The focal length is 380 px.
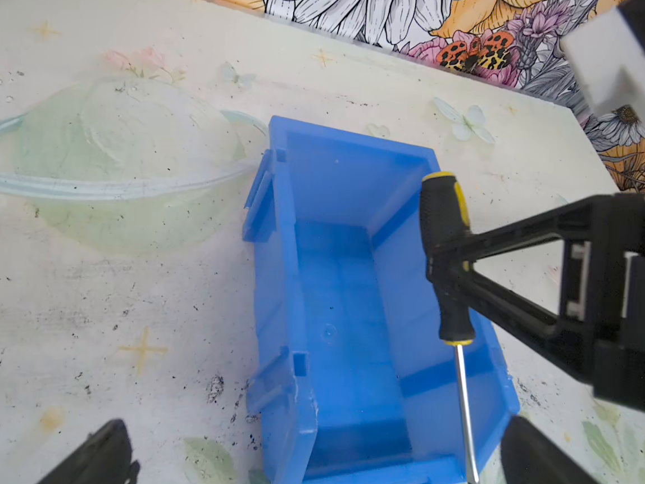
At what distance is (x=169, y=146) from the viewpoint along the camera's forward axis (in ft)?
1.20

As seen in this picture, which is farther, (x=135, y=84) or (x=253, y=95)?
(x=253, y=95)

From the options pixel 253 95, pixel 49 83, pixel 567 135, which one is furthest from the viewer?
pixel 567 135

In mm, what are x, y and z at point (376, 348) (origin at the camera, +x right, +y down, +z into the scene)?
(49, 90, 351)

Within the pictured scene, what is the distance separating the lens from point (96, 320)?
0.905 feet

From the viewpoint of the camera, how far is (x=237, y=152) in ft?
1.30

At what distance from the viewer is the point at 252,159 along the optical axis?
15.70 inches

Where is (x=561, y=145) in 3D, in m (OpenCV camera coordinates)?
(0.437, -0.166, 0.690)

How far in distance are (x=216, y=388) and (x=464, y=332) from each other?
18.7 centimetres

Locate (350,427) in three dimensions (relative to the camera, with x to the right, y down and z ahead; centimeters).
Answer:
(2.3, 13.9, 31.0)

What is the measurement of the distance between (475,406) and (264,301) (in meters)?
0.17

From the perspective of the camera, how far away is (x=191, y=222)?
33.9 centimetres

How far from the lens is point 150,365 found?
27.6 cm

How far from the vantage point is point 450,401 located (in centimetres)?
28.7

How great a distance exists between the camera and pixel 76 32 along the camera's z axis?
38.7 centimetres

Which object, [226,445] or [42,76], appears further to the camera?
[42,76]

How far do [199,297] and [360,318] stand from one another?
147 millimetres

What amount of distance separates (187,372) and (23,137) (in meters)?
0.23

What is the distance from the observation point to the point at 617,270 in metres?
0.13

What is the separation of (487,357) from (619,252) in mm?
146

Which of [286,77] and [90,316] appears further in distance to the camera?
[286,77]

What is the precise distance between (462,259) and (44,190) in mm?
319

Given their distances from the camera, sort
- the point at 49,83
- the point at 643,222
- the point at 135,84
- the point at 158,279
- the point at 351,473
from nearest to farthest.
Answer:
the point at 643,222
the point at 351,473
the point at 158,279
the point at 49,83
the point at 135,84
